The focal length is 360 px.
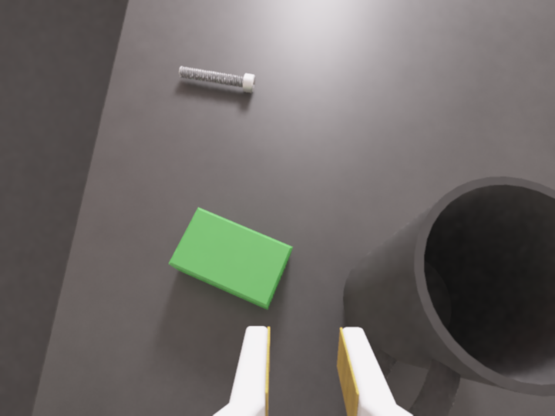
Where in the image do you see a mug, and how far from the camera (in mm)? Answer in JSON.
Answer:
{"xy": [468, 291], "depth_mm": 198}

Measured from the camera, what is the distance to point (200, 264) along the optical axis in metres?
0.202

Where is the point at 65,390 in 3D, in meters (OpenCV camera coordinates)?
(-0.118, 0.102, 0.201)

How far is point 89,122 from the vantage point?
1.284m

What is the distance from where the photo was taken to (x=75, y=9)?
1.445 meters

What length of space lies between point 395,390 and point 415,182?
0.131m

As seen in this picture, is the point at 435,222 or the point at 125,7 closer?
the point at 435,222

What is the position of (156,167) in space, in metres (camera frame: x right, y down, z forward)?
(-0.082, -0.027, 0.245)

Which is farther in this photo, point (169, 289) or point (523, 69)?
point (523, 69)

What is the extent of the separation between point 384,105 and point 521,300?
0.527ft

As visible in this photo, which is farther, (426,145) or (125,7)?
(125,7)

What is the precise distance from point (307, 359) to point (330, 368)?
14 millimetres

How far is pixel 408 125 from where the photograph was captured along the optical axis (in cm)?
26.0

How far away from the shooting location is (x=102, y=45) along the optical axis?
1.393 metres

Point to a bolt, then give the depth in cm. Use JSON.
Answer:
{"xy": [220, 78], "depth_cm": 25.9}

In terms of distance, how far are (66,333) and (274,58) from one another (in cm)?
23.2

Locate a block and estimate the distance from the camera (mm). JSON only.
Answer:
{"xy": [231, 257], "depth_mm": 203}

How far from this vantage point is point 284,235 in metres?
0.232

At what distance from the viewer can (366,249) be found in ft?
0.757

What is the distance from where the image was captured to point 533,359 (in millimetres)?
129
